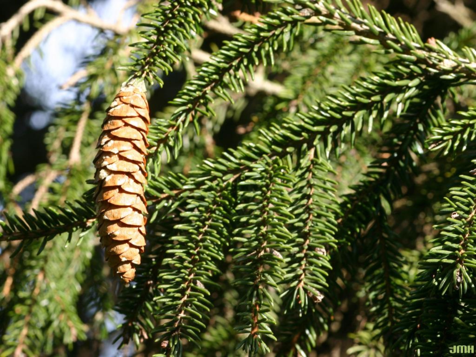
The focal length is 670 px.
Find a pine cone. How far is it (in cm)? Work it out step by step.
Position in the image: (122, 181)
Opposite edges: (121, 277), (126, 87)
Size in pixels = √((126 − 121)² + (277 − 87)²) = 190 px
Physical size ≈ 7.0 cm
Distance = focal length × physical size / size in pixels = 670 × 7.0 / 190 = 24.7 cm
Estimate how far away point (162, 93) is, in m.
0.57
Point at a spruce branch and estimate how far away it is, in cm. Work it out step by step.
Position in the image: (311, 234)
Opposite edges: (301, 313), (315, 149)
Size in pixels = √((315 − 301)² + (313 − 149)²) = 165 px
Physical size ≈ 6.5 cm
Distance = focal length × physical size / size in pixels = 670 × 6.5 / 165 = 26.4 cm
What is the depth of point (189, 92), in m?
0.28
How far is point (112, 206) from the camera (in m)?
0.24
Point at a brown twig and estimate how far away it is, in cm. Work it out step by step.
Position in the image: (79, 136)
Opposite edges: (70, 167), (88, 101)
Size in pixels = √((88 − 70)² + (167 − 101)²) = 68 px
Physical size ≈ 4.0 cm
Distance = focal length × physical size / size in pixels = 670 × 4.0 / 68 = 39.4 cm
